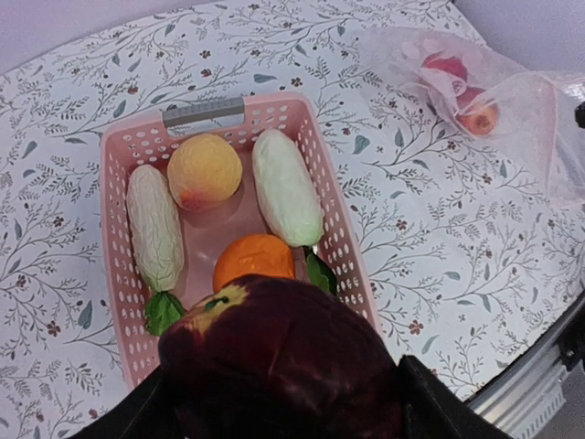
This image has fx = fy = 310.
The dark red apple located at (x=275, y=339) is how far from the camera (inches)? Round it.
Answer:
about 3 in
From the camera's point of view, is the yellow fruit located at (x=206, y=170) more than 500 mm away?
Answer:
no
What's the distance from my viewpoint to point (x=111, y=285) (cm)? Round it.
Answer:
about 22 cm
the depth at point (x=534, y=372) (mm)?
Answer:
about 318 mm
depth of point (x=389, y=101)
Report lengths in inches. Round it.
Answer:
about 16 in
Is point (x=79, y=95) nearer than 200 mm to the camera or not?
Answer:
no
